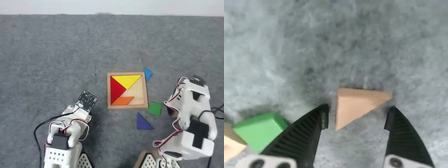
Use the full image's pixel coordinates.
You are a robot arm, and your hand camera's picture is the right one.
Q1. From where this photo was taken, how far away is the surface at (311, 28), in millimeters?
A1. 84 millimeters.

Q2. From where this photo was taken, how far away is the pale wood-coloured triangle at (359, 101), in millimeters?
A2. 104 millimeters.

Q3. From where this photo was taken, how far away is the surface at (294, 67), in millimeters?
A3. 97 millimeters.

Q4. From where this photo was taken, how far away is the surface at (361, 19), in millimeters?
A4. 81 millimeters.

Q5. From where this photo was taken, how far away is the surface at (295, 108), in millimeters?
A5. 117 millimeters.

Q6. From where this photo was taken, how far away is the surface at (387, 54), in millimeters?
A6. 91 millimeters.

